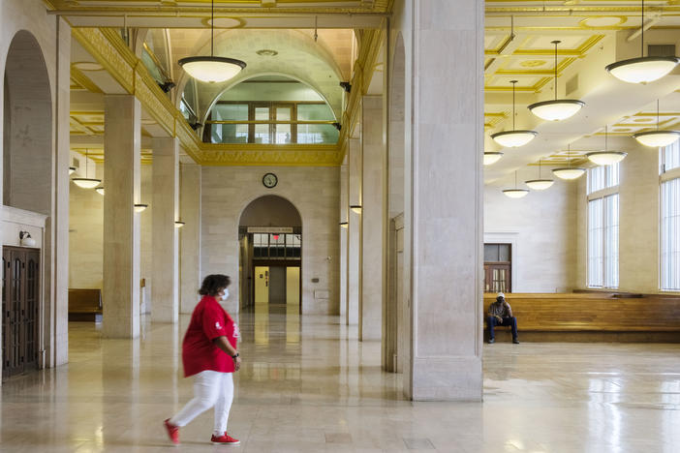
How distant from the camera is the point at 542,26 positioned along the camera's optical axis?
11.3 m

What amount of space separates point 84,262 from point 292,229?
8.46 m

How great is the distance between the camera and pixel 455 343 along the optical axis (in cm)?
791

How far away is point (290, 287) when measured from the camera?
102 ft

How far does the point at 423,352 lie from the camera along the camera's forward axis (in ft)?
25.9

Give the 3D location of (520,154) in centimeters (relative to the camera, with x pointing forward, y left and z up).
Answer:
(2083, -545, 218)

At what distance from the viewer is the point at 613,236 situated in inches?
966

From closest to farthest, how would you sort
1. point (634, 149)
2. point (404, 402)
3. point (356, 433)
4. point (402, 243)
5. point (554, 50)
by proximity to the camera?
point (356, 433) → point (404, 402) → point (402, 243) → point (554, 50) → point (634, 149)

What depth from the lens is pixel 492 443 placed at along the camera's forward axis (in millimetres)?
5922

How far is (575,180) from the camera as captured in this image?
92.6 ft

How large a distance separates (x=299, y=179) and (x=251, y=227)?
9.66 ft

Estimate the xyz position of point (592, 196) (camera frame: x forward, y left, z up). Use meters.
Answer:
(26.50, -9.68, 1.13)

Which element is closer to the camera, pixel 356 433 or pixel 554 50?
pixel 356 433

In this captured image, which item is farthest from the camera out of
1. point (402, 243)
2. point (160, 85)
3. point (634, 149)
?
point (634, 149)

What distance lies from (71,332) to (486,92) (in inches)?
466

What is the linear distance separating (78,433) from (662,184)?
63.6ft

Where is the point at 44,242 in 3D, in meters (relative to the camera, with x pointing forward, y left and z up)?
(10.66, 4.57, -0.25)

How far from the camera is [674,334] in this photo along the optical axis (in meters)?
15.7

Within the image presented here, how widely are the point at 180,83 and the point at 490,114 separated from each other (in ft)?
29.7

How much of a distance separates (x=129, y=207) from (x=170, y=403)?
8439 mm

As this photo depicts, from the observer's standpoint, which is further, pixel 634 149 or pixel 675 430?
pixel 634 149

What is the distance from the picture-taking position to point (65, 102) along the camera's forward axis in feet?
36.9

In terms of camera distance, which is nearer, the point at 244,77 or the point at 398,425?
the point at 398,425
